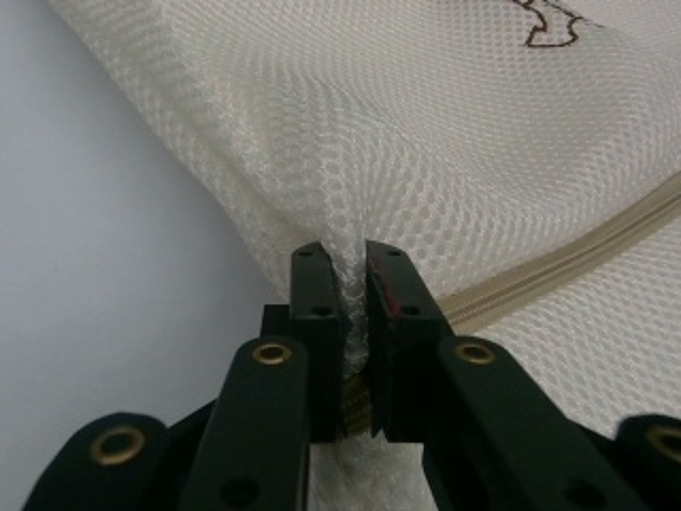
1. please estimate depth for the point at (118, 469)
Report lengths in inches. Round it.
about 2 in
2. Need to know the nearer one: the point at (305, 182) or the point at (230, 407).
the point at (230, 407)
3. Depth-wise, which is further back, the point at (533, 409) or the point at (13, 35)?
the point at (13, 35)
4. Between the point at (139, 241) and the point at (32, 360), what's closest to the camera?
the point at (32, 360)
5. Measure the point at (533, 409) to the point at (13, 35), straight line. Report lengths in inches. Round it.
about 9 in
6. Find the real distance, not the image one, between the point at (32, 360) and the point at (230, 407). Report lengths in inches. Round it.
about 4 in
